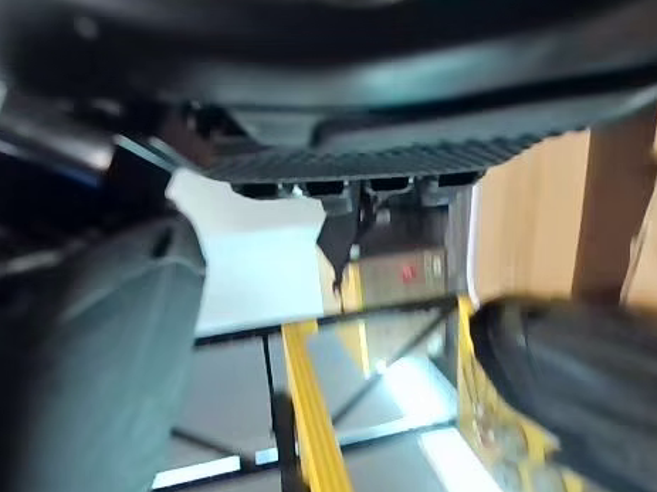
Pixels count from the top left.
<question>I'm wondering how far the spot at pixel column 166, row 366 is from the spot at pixel column 566, row 333. Answer in metres.</question>
<answer>About 0.307 m</answer>
<question>Does the spot at pixel column 578, row 420 appear closer to the camera than the spot at pixel column 528, row 19 in this picture? Return a boolean.</question>
<answer>False</answer>
<question>What distance is the spot at pixel column 544, row 221 from the camera at (metres)?</question>
<answer>About 0.359 m</answer>
<question>Is the distance from the camera to the spot at pixel column 566, row 333 greater than the distance to the spot at pixel column 166, row 366? Return a boolean.</question>
<answer>True</answer>
